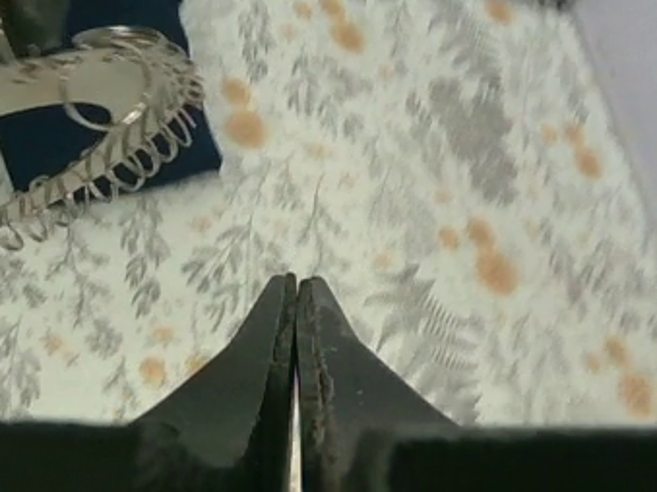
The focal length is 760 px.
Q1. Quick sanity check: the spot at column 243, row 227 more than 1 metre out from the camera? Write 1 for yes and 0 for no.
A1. 0

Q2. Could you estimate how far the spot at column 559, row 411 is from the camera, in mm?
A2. 670 millimetres.

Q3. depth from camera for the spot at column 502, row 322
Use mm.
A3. 687 millimetres.

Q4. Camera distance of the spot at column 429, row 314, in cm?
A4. 65.5 centimetres.

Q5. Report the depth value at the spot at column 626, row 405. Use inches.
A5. 27.9 inches.

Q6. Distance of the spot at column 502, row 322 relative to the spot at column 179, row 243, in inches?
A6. 11.7 inches.

